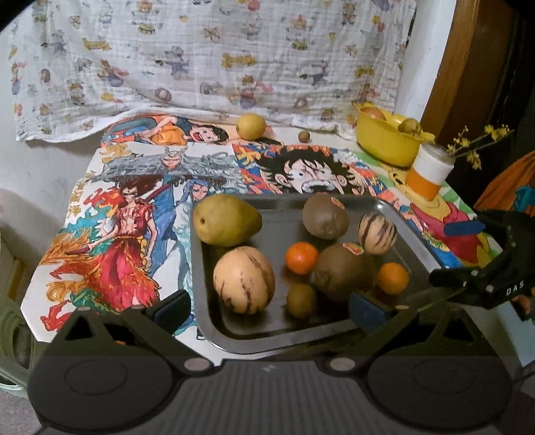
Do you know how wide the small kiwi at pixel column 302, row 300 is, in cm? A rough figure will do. It measures about 3 cm.
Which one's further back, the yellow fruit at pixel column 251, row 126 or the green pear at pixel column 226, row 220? The farther one is the yellow fruit.
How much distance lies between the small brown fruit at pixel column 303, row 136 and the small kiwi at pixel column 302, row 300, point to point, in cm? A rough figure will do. The distance is about 41 cm.
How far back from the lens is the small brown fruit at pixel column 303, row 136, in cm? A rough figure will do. Approximately 51 cm.
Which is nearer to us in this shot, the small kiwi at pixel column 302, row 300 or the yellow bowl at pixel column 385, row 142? The small kiwi.
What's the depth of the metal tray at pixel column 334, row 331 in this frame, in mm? I'd say 189 mm.
